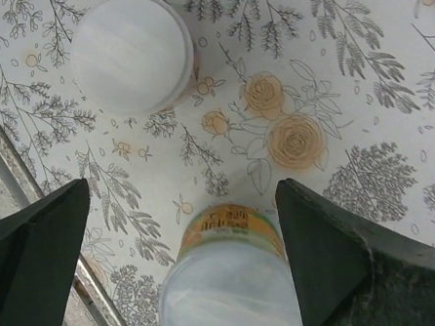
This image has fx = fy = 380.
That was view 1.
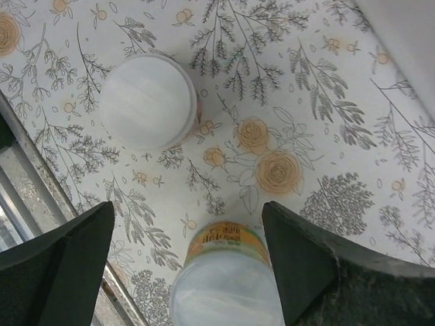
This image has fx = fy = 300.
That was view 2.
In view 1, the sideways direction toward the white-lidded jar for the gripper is left.
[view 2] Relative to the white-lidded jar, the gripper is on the right.
